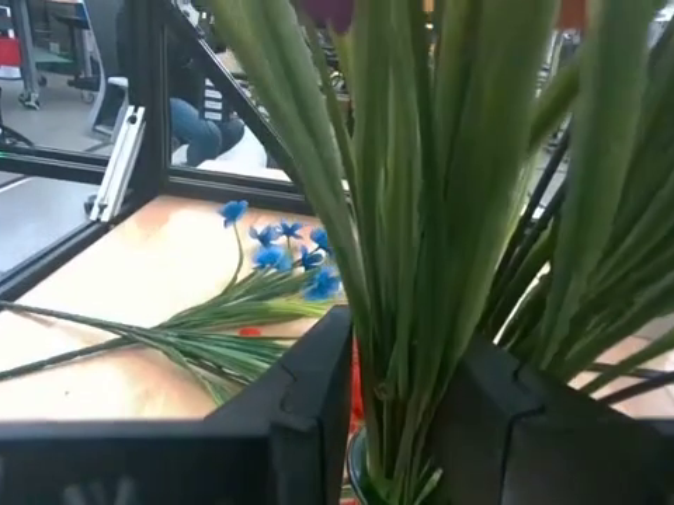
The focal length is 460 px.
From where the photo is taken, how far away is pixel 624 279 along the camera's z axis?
82 millimetres

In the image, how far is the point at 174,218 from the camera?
0.53 metres

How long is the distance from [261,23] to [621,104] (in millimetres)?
53

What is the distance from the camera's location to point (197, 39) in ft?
1.69

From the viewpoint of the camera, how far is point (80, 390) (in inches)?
10.96

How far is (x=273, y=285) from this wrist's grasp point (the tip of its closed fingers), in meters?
0.30

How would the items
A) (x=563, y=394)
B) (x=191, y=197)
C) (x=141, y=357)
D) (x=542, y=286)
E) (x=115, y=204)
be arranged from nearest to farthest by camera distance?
(x=563, y=394)
(x=542, y=286)
(x=141, y=357)
(x=115, y=204)
(x=191, y=197)

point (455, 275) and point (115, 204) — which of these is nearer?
point (455, 275)

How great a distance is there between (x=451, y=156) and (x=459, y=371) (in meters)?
0.04

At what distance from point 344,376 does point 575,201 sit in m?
0.05

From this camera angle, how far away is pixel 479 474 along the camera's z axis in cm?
7.2

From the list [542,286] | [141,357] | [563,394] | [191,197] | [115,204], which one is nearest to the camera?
[563,394]

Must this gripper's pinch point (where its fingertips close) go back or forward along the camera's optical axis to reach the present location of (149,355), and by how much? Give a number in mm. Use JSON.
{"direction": "forward", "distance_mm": 207}

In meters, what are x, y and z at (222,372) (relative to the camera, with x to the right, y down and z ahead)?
(-0.075, 0.079, 0.299)

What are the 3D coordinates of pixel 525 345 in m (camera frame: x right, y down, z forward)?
(0.038, 0.019, 0.089)

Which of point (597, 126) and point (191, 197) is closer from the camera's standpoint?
point (597, 126)

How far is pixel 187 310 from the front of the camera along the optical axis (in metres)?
0.36

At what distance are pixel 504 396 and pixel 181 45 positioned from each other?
571 millimetres

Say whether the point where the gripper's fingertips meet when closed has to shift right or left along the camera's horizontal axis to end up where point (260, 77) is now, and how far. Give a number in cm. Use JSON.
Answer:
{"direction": "left", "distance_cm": 2.6}

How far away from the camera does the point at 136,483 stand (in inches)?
1.31

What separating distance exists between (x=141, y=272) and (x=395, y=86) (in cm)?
39.5

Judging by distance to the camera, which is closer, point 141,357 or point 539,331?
point 539,331

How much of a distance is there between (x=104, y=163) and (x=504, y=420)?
0.65 m

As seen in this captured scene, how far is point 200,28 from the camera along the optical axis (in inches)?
20.24

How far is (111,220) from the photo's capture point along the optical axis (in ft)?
1.62

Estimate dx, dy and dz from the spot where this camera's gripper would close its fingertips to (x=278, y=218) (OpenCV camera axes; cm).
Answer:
(-8.7, -6.2, 46.3)

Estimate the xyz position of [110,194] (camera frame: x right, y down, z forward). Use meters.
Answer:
(-0.249, -0.064, 0.501)
